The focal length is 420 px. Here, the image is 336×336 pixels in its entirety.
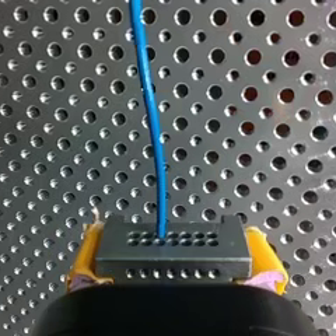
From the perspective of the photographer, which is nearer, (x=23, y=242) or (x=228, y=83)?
(x=228, y=83)

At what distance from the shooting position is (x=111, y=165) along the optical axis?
0.925 feet

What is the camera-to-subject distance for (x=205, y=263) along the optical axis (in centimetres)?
10.7

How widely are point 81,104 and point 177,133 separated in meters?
0.065

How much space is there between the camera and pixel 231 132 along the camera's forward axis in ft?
0.832

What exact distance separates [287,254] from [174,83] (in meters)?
0.131

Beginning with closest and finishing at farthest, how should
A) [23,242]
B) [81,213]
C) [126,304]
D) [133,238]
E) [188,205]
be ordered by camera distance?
[126,304] → [133,238] → [188,205] → [81,213] → [23,242]

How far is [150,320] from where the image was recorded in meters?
0.076

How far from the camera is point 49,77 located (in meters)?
0.270

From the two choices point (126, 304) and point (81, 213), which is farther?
point (81, 213)

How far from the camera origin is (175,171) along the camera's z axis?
0.272 metres

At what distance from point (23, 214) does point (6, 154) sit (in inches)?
1.93

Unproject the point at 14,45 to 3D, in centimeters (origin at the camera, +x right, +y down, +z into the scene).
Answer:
(-9.6, -7.7, 26.8)

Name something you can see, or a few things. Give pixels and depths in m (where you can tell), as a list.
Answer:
- thin blue cable [152,105]
- perforated metal tabletop [322,140]: 0.243 m
- dark grey rectangular connector [174,247]: 0.112 m

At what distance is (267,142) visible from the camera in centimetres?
25.1

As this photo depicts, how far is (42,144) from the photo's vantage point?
0.289m

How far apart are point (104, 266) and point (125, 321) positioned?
0.035 meters

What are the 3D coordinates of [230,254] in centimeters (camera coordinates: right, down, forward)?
(1.6, 2.2, 10.9)
